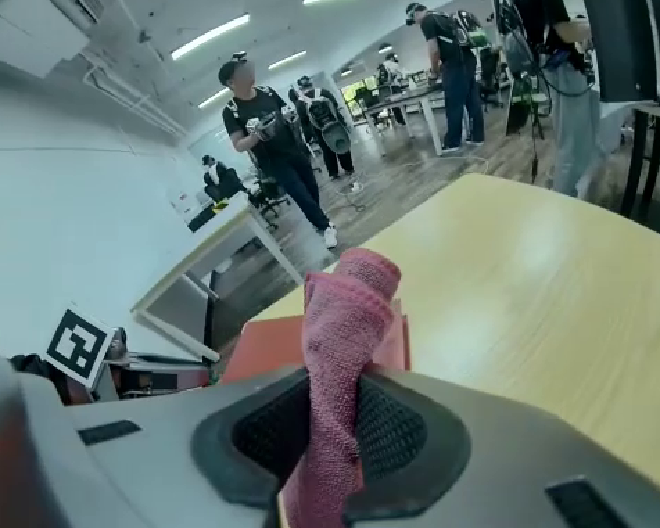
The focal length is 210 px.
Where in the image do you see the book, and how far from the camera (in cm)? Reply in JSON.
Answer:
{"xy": [266, 348], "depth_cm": 27.8}

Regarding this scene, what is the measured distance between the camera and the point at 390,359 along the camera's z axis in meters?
0.192

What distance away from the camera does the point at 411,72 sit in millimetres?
2091

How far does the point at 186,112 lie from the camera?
3.826m

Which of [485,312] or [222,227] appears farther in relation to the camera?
[222,227]

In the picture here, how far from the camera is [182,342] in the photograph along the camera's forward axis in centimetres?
132.0

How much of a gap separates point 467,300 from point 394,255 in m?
0.143

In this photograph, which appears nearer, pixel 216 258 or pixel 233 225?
pixel 233 225

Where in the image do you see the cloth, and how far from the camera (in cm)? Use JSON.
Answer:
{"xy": [343, 367], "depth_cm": 9.0}

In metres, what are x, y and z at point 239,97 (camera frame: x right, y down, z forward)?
(-0.657, -1.175, 1.178)

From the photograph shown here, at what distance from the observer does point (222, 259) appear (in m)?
2.069

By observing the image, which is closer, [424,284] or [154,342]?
[424,284]

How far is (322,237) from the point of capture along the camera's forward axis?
201.3cm

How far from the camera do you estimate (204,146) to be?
450.2cm

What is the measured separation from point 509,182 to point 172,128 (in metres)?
5.857

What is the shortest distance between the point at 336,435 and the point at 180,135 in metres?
6.285

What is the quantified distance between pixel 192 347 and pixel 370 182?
2.436m

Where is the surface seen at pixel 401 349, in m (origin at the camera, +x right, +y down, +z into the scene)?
(0.071, 0.086, 0.194)

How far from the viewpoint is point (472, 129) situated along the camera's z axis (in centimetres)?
187.5
